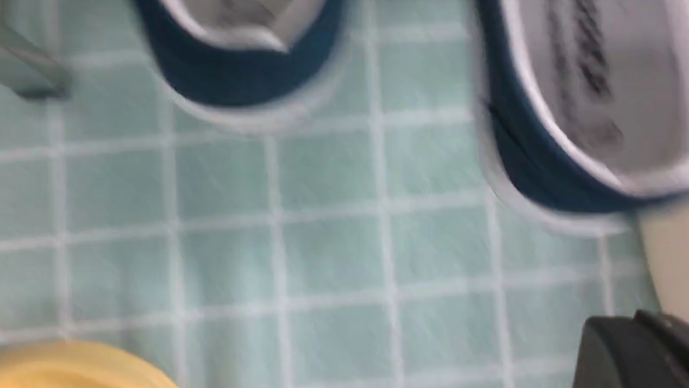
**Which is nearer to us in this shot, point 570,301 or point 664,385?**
point 664,385

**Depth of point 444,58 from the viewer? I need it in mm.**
339

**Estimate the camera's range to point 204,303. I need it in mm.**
326

